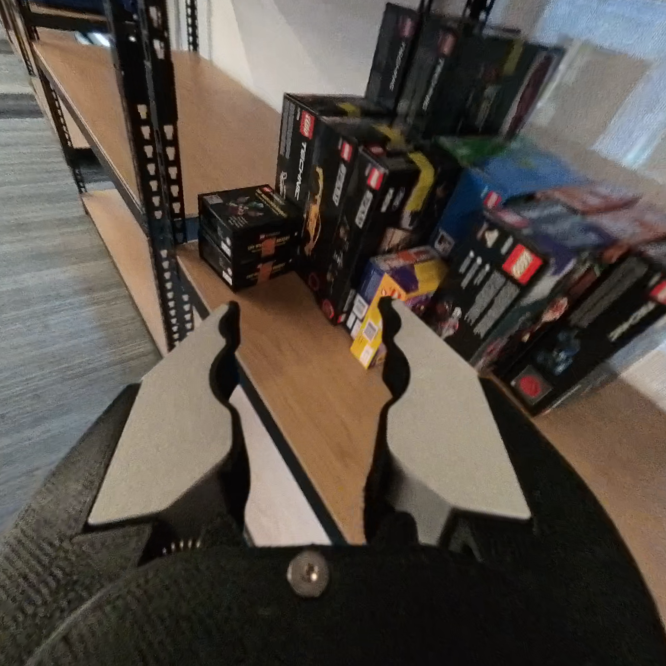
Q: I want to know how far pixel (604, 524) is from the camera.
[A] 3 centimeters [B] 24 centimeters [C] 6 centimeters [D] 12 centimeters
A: C
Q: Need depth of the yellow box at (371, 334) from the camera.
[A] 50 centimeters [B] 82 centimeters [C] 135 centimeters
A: A
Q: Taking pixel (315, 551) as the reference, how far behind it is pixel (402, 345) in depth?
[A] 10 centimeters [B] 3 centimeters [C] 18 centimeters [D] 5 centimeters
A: D
